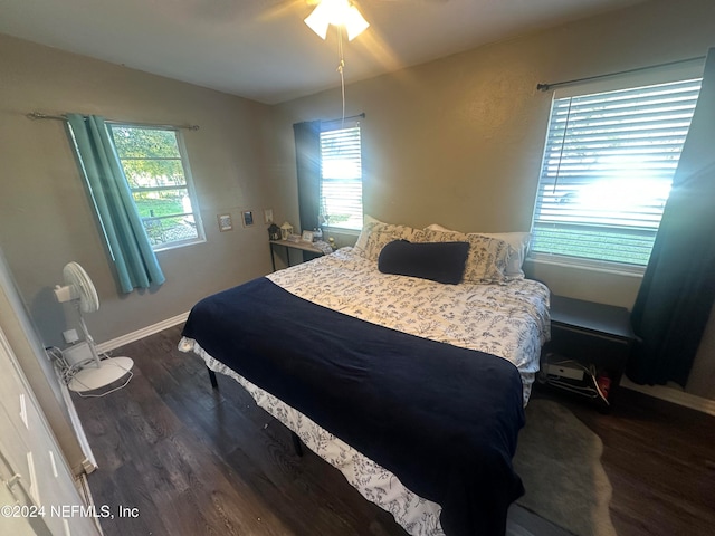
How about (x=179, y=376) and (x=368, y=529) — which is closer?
(x=368, y=529)

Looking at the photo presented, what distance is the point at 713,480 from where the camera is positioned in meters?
1.34

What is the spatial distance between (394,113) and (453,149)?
2.20ft

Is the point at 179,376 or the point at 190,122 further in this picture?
the point at 190,122

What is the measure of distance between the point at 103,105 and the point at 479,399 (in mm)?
3389

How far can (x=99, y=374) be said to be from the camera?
220 centimetres

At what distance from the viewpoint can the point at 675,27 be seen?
150 cm

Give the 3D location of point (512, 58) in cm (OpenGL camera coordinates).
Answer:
(110, 148, -196)

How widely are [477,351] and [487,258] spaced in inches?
38.2

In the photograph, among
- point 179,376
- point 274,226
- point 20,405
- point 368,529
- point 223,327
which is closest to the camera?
point 20,405

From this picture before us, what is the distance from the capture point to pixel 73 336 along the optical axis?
2.34 metres

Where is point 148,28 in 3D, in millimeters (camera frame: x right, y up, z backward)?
(-1348, 1542, -1780)

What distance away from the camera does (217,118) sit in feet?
9.88

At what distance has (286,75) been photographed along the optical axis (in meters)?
2.55

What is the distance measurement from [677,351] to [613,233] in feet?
2.58

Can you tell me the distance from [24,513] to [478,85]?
9.58ft

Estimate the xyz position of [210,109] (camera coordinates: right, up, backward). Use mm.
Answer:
(-1563, 1682, -2943)

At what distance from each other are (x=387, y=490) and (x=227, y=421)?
3.88ft

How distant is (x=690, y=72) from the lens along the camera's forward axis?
1.50 meters

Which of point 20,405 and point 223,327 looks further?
point 223,327

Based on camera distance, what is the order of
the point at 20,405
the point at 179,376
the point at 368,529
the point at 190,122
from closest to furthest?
the point at 20,405, the point at 368,529, the point at 179,376, the point at 190,122

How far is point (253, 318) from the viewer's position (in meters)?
1.61

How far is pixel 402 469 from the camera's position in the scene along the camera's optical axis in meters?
0.94
